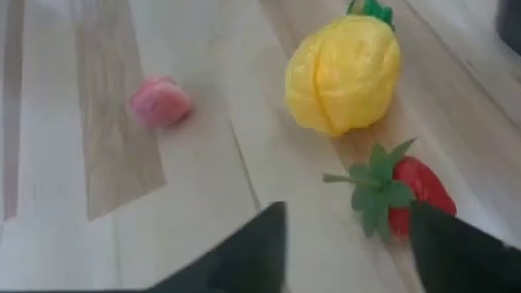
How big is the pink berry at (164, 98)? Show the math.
True size ≈ 2.6 cm
Edges: (140, 120), (178, 87)
Size in pixels = √((178 - 140)² + (120 - 87)²) = 50 px
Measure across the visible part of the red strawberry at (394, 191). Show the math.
True size ≈ 3.5 cm
Edges: (360, 212), (430, 170)
Size in pixels = √((430 - 360)² + (212 - 170)²) = 82 px
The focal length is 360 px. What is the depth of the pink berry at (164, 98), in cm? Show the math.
Distance from the camera = focal length × true size / size in pixels = 360 × 2.6 / 50 = 18.7 cm
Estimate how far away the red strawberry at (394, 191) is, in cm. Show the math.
Distance from the camera = focal length × true size / size in pixels = 360 × 3.5 / 82 = 15.4 cm
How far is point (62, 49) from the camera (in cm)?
26.1
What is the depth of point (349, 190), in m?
0.165
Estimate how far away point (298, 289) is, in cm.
15.1
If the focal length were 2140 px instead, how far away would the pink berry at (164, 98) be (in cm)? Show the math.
Distance from the camera = focal length × true size / size in pixels = 2140 × 2.6 / 50 = 111.3 cm
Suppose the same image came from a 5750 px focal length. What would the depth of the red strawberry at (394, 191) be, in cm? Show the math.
Distance from the camera = focal length × true size / size in pixels = 5750 × 3.5 / 82 = 245.4 cm
